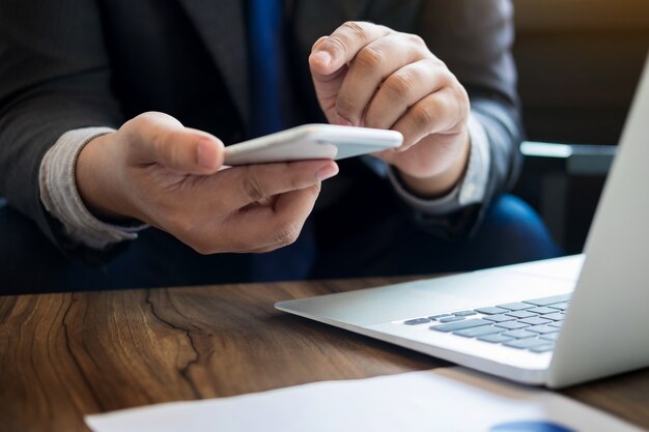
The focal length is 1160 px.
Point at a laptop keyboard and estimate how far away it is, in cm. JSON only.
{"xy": [507, 323], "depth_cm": 78.8}
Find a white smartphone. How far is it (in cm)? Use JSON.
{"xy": [312, 145], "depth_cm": 72.2}
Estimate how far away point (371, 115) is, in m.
0.947
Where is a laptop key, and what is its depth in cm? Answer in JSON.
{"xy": [460, 324], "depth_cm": 79.0}
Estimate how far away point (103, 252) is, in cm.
113.7
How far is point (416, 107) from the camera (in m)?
0.951
